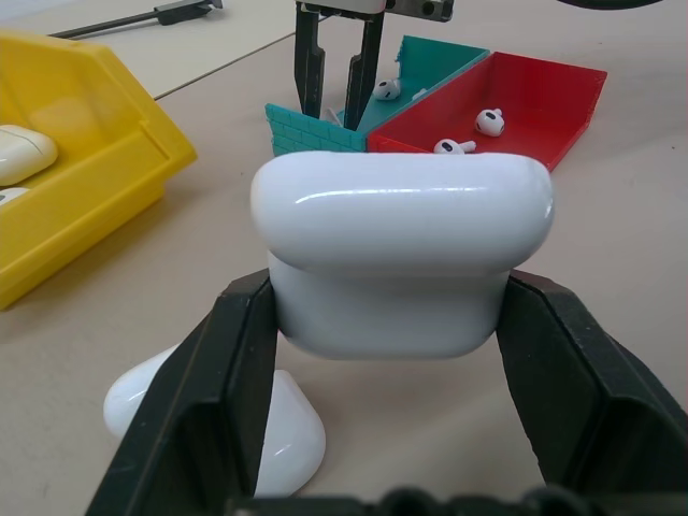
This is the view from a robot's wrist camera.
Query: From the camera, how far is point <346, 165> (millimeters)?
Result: 70
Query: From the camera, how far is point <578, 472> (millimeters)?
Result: 67
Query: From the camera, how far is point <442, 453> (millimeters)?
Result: 117
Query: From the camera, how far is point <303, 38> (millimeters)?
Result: 226
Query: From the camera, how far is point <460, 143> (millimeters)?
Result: 246
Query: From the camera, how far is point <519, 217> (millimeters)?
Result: 67
